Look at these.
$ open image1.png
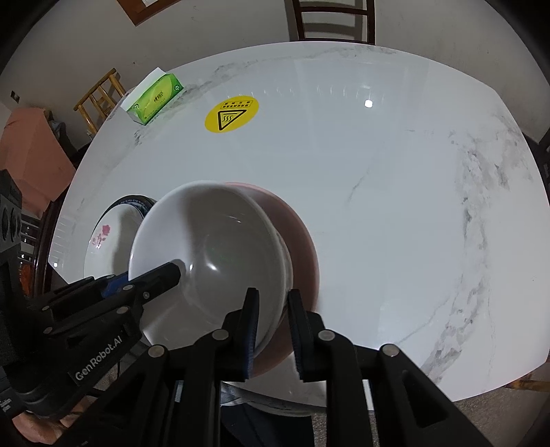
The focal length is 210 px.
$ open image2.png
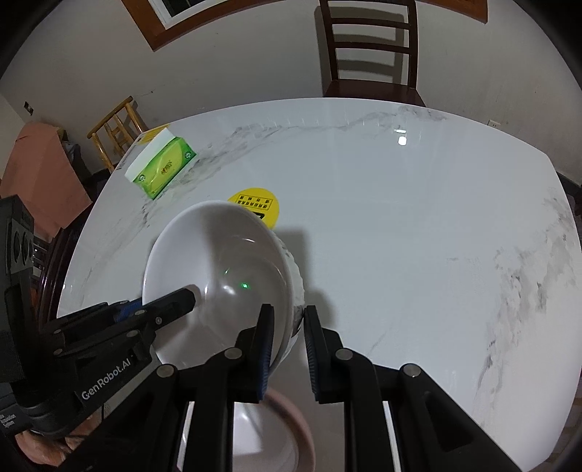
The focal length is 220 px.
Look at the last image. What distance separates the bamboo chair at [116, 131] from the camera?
37.8 inches.
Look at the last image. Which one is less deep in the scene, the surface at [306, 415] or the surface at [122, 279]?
The surface at [306, 415].
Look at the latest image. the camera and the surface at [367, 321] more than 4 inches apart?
Yes.
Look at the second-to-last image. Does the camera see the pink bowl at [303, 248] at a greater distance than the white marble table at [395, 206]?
No.
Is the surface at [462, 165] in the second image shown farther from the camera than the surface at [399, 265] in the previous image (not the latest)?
Yes.
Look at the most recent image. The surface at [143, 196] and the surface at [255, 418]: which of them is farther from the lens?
The surface at [143, 196].
